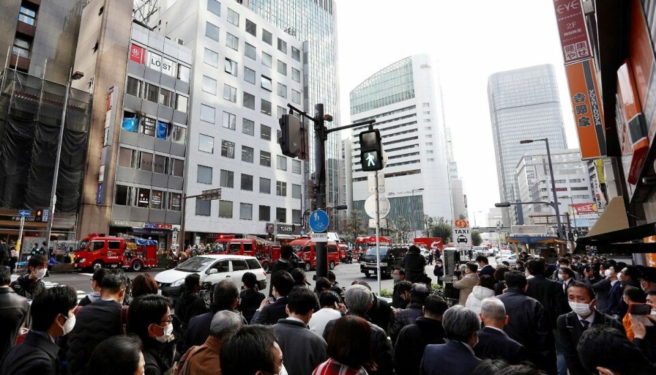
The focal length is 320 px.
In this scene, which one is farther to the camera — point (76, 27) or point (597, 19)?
point (76, 27)

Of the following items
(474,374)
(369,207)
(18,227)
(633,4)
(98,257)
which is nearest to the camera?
(474,374)

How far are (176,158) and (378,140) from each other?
99.4 ft

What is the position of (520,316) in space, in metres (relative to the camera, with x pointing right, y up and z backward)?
(2.58, -1.73, -4.34)

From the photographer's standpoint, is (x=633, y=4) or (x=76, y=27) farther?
(x=76, y=27)

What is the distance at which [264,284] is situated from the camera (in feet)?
42.7

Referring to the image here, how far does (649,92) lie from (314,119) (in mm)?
6292

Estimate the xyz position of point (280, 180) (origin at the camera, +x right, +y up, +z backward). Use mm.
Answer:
(-6278, 948, -42812)

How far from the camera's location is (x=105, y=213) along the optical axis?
90.3ft

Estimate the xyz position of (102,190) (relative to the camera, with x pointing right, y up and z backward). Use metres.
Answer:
(-19.02, -0.26, -27.36)

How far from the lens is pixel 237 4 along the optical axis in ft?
136

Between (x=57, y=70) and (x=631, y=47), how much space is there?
147ft

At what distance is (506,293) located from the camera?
4.64 m

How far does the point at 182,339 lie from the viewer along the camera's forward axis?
4.20 m

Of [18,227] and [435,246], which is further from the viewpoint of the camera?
[435,246]

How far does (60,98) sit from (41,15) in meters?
12.5

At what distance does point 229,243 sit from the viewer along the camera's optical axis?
2336 centimetres

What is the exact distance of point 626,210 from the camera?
39.8 feet

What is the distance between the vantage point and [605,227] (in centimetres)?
1130

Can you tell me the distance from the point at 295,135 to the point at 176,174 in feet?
95.8

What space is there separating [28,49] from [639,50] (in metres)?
45.3

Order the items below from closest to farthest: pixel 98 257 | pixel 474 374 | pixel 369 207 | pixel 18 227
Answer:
pixel 474 374
pixel 369 207
pixel 98 257
pixel 18 227

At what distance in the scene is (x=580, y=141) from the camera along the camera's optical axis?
36.1 ft
